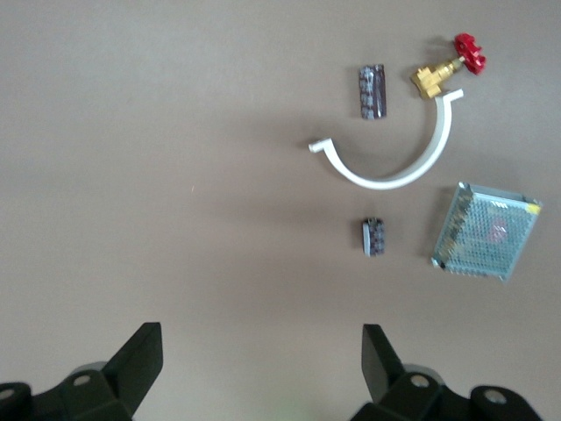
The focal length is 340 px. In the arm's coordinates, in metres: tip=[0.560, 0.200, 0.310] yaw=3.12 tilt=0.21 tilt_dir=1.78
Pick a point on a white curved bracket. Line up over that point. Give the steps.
White curved bracket: at (422, 166)
Going straight down, the gripper lands at: (263, 192)
Gap right in the image ≈ 0.209 m
Gap up in the image ≈ 0.036 m
Image right, in the arm's axes = (cos(yaw), sin(yaw)) = (cos(3.12), sin(3.12)) = (-1.000, 0.022)
Image up, in the arm's axes = (-sin(yaw), cos(yaw)) = (-0.022, -1.000)
Move = gap right · image right + gap up · image up = 0.209 · (-1.000, 0.022) + 0.036 · (-0.022, -1.000) = (-0.210, -0.031) m
New position = tip + move = (0.560, 0.200) + (-0.210, -0.031) = (0.350, 0.169) m
Length of the move = √((-0.210)² + (-0.031)²) = 0.212 m
Lined up before the move (within 0.02 m)? 0.212 ≥ 0.02, so no
